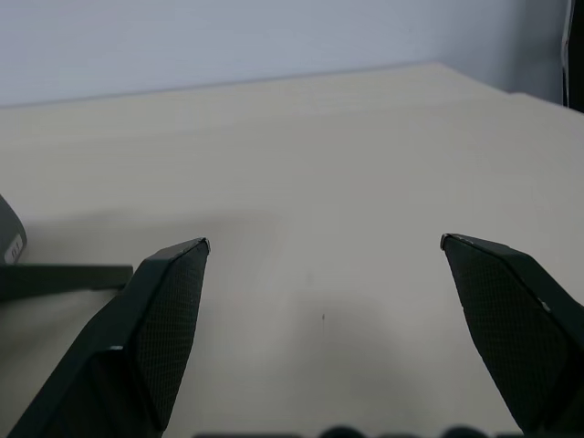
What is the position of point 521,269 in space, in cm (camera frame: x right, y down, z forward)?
(4.8, 1.0, 7.2)

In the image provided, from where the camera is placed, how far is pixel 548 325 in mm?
63

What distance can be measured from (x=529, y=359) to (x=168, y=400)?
0.232 ft

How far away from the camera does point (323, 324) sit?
15.6 centimetres

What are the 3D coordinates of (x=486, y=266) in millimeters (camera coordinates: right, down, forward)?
(45, 11, 81)

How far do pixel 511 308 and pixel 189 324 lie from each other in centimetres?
7.0

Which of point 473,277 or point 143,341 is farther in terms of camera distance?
point 473,277

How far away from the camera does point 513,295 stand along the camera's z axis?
71mm

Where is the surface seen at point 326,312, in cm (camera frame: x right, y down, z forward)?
(1.7, 4.2, 16.1)

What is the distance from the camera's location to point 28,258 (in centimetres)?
21.7

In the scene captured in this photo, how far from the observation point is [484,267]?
0.082m

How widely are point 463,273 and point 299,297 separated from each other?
0.090 m

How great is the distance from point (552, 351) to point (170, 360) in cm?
7.1

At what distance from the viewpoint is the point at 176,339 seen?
0.250 feet

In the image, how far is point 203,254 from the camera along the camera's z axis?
0.100 m

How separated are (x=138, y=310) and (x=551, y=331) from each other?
0.239 feet

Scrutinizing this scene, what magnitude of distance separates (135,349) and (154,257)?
24mm

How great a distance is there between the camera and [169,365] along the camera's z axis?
2.85 inches

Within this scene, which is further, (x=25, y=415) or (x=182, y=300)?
(x=182, y=300)

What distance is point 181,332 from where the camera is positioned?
79mm
